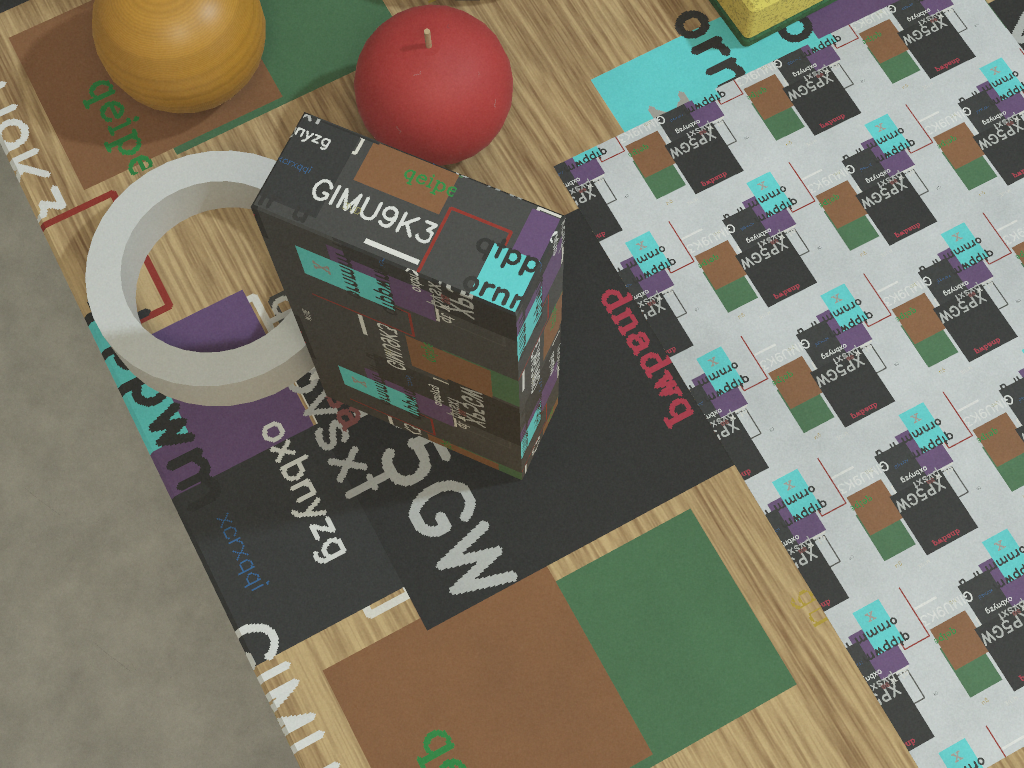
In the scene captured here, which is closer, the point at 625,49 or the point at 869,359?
the point at 869,359

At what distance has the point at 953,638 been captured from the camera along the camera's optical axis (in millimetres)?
567

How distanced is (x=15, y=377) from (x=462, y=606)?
117.8 centimetres

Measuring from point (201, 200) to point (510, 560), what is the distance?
20.1 centimetres

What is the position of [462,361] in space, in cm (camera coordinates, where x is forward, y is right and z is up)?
(48.9, -1.6, 0.7)

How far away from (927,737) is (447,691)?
0.181 m

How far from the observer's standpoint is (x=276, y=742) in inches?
58.51

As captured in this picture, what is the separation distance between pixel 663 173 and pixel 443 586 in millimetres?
202

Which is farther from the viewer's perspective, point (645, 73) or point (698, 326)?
point (645, 73)

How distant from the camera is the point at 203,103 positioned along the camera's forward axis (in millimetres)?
621

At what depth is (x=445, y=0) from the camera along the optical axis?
0.669m

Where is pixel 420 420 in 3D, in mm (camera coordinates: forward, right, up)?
(576, -36, -14)

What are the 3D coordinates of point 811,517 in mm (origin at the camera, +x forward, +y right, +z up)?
(584, 118, -53)

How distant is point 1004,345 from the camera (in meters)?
0.607

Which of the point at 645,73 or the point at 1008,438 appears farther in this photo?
the point at 645,73

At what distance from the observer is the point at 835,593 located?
1.882ft

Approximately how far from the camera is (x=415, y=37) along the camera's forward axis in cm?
59.2

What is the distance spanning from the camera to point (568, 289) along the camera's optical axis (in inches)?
24.38

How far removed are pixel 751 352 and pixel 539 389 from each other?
4.54 inches

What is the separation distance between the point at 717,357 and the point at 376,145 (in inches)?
8.29

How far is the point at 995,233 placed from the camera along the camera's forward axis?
0.625 m
